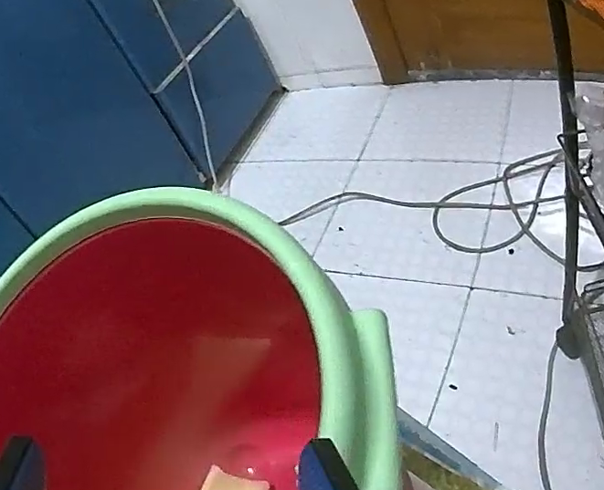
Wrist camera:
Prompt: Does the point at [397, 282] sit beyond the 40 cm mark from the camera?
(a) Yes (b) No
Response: a

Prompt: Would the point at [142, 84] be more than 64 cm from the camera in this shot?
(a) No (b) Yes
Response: b

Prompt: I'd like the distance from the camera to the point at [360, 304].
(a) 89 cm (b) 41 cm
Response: a

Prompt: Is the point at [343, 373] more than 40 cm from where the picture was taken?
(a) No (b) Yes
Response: a

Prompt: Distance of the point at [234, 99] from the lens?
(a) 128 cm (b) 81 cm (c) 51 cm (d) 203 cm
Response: a

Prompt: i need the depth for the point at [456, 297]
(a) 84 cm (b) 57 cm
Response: a

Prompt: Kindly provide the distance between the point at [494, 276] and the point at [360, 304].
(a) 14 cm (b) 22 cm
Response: b

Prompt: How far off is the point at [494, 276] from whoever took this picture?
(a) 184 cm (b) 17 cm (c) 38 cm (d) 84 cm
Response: d

